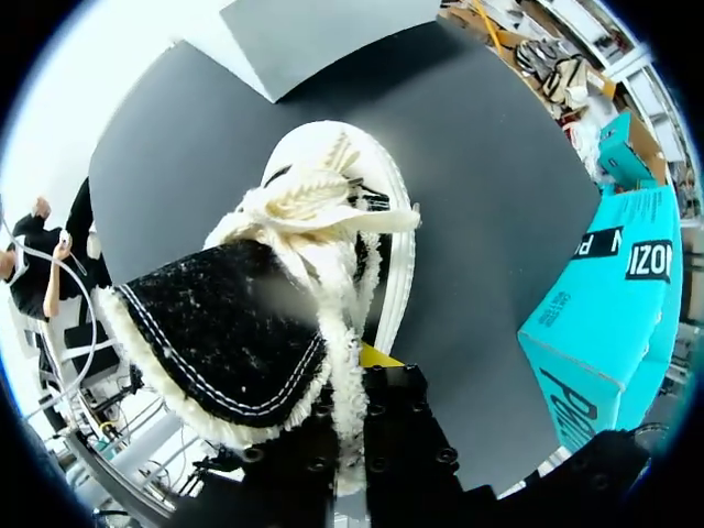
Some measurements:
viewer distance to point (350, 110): 203 millimeters
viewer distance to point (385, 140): 204 millimeters
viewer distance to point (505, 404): 207 millimeters
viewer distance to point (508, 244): 203 millimeters
